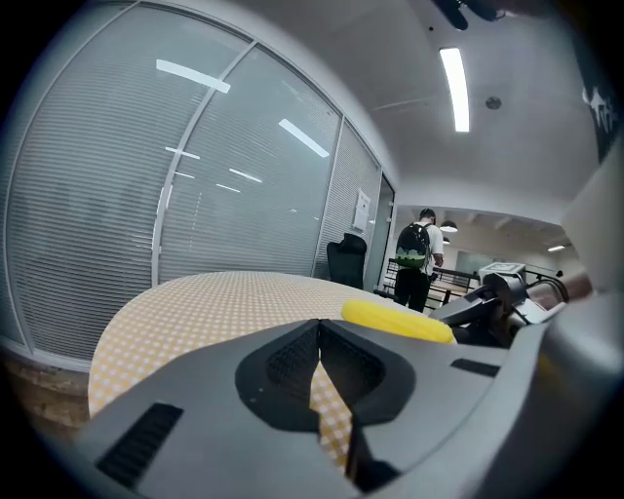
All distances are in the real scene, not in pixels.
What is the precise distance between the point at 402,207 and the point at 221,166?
107.95 inches

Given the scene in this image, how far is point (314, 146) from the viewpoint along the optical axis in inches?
38.53

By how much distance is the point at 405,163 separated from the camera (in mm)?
2243

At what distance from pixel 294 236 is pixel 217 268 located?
525mm

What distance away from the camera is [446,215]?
6.562 feet

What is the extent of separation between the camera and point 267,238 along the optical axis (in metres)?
0.868

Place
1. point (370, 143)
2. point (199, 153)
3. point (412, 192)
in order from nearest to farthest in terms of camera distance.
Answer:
point (199, 153), point (370, 143), point (412, 192)

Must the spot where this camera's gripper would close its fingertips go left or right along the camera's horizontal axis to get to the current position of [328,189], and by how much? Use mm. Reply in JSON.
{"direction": "right", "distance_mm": 116}

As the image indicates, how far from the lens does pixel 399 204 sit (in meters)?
2.365

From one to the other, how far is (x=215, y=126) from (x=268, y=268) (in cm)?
87.0

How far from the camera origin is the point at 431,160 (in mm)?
1937

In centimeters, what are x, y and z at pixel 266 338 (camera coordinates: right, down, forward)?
(-2.7, 5.2, 7.6)

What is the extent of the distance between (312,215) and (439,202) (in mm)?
2313

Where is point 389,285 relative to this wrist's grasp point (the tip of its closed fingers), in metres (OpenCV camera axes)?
(1.413, 0.599, 2.403)

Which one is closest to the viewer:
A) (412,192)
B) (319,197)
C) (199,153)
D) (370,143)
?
(199,153)

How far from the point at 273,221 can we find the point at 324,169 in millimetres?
612

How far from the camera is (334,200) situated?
4.022 feet

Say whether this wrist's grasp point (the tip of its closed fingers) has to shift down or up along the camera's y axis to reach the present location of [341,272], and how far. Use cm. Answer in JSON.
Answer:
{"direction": "down", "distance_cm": 12.2}

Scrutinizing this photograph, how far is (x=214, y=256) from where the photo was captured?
0.677 metres

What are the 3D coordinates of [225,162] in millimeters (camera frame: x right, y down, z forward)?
(-446, -451, 625)

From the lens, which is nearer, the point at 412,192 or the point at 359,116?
the point at 359,116

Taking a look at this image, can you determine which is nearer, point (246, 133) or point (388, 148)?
point (246, 133)

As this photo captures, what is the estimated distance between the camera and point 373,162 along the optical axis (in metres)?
1.639

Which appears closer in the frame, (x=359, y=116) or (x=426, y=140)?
(x=359, y=116)

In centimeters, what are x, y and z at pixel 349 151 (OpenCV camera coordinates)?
(36.0, -97.0, 126.7)

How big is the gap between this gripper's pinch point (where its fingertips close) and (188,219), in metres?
0.779

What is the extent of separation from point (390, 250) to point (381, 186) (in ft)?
3.771
